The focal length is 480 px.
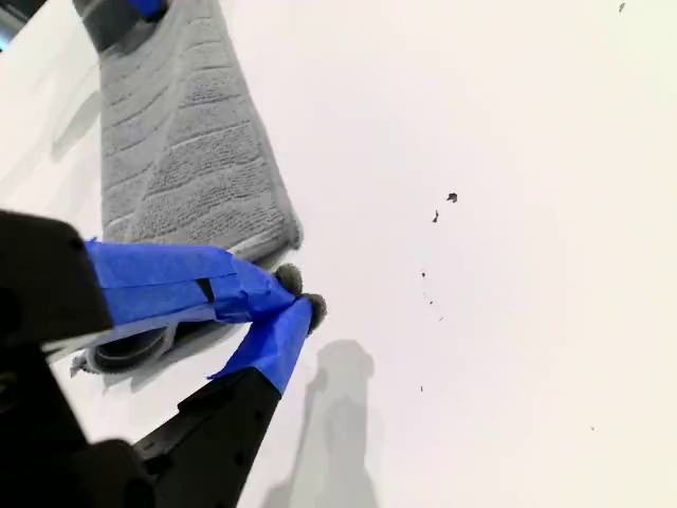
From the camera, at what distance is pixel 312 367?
17.5 centimetres

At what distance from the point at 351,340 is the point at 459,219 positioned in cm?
5.7

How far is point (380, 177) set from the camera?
19.2cm

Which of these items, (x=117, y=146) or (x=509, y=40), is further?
(x=117, y=146)

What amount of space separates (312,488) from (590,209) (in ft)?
0.407

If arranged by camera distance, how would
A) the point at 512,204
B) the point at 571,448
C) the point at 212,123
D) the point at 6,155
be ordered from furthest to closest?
the point at 6,155 > the point at 212,123 > the point at 512,204 > the point at 571,448

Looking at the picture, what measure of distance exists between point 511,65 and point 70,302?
0.169 m

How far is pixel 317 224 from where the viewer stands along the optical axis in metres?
0.200

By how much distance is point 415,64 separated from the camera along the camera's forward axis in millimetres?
204

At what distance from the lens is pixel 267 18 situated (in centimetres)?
27.7

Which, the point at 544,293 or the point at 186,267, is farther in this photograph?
the point at 544,293

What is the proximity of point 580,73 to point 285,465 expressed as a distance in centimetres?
16.7

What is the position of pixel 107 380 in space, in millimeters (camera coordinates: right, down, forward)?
(-114, 61, 232)

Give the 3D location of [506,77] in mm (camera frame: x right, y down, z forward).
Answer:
(60, -65, 177)

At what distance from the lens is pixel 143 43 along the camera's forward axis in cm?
34.2

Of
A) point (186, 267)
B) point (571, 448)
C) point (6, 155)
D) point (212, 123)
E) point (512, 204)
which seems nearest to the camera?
point (186, 267)

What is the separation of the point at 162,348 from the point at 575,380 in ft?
0.527

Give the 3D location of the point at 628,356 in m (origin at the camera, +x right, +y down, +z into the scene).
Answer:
(0.074, 0.027, 0.125)

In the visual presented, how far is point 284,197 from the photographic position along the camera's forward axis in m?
0.214

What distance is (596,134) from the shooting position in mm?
151

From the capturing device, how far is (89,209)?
30.4cm

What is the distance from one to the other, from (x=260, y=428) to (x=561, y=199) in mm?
113

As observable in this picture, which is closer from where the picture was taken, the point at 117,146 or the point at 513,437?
the point at 513,437
